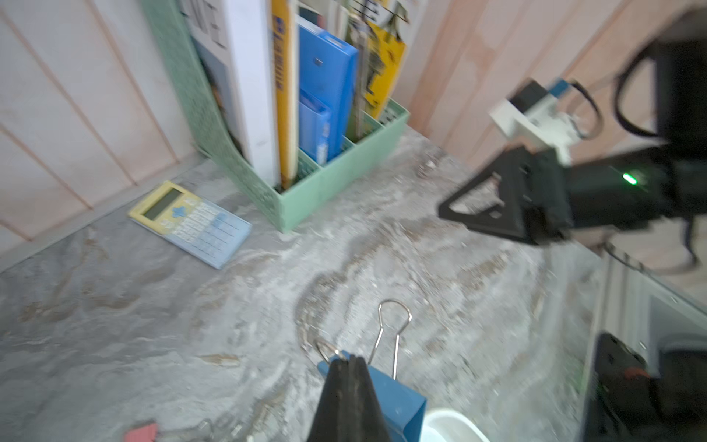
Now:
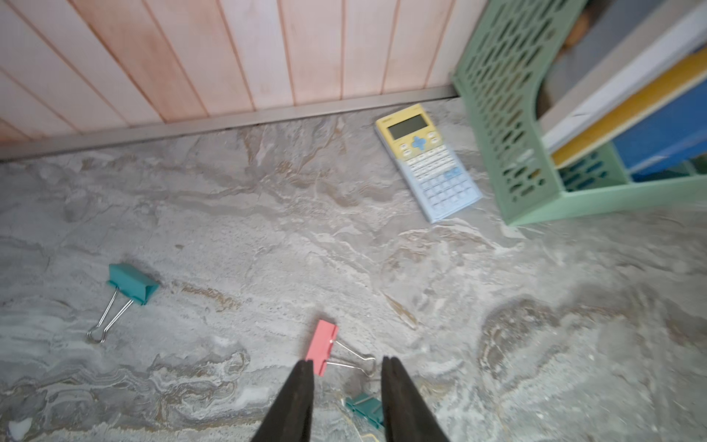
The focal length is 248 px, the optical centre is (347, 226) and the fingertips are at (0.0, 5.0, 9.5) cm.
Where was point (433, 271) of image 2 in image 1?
[237, 305]
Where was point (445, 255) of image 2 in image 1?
[242, 285]
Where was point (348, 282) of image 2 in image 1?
[155, 372]
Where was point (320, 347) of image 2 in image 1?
out of view
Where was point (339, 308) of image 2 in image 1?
[154, 404]
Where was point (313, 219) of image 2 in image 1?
[90, 340]
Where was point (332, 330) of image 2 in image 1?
[148, 431]
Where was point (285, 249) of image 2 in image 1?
[62, 393]
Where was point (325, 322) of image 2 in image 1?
[138, 430]
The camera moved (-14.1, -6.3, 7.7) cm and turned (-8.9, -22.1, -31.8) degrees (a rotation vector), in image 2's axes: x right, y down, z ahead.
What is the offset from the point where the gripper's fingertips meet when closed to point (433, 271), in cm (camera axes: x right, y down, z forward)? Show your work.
Match in image 1: (237, 305)
Lens distortion: small
Corrected for the turn = (237, 305) rotated by (8.9, 22.1, 31.8) degrees = (324, 223)
Parallax in x = 324 - 433 = -109 px
Pixels from centre = 324 - 347 = -23 px
Depth = (focal length * move right - pixels from centre * move ahead) / parallax = (248 * (-14.1) - (-23) * 7.7) / (-109) = (-3496.8 - (-177.1)) / (-109) = -3319.7 / (-109) = 30.5 cm
Right of the camera ≈ 10.6 cm
Down from the camera ≈ 5.2 cm
From the fingertips = (right, down, depth) - fingertips = (10.6, 5.2, 30.5) - (0.0, 5.0, 9.5) = (10.6, 0.2, 21.0) cm
If I closed now, would that point be between the fingertips? no
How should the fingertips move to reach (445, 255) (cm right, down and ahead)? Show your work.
Match in image 1: (242, 285)
Lens distortion: small
Corrected for the turn = (242, 285) rotated by (8.9, 22.1, 31.8) degrees = (336, 211)
Parallax in x = 336 - 445 = -109 px
Pixels from centre = 336 - 347 = -11 px
Depth = (focal length * move right - pixels from centre * move ahead) / parallax = (248 * (-14.1) - (-11) * 7.7) / (-109) = (-3496.8 - (-84.7)) / (-109) = -3412.1 / (-109) = 31.3 cm
Right of the camera ≈ 12.5 cm
Down from the camera ≈ 3.4 cm
From the fingertips = (right, down, depth) - fingertips = (12.5, 3.4, 31.3) - (0.0, 5.0, 9.5) = (12.5, -1.6, 21.8) cm
If I closed now, would that point be between the fingertips? no
